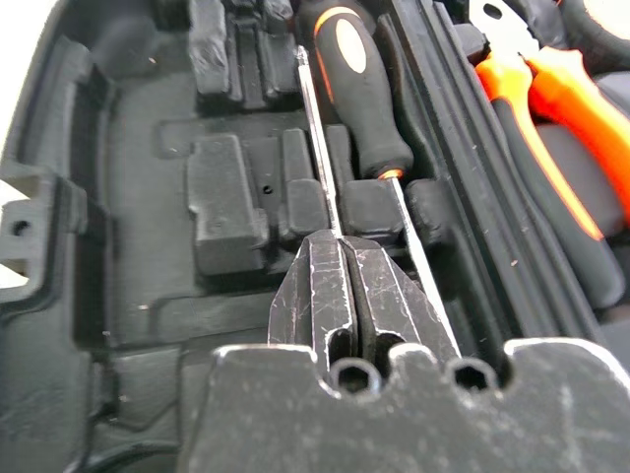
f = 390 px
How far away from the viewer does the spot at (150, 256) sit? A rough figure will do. 13 cm
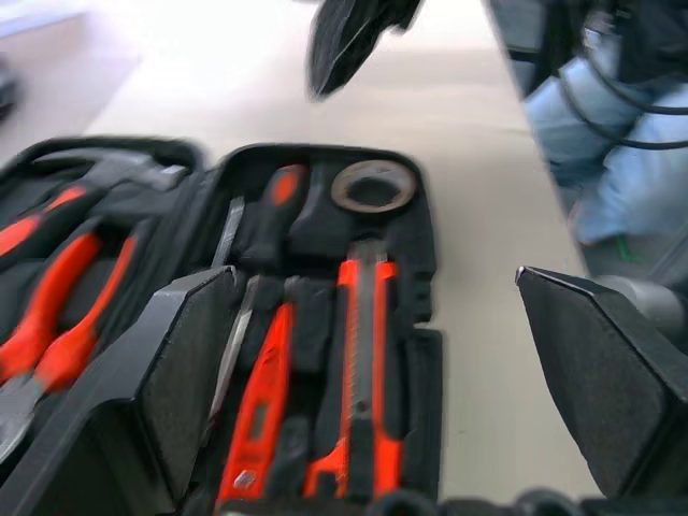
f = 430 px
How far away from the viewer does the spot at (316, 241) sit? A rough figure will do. 25 cm
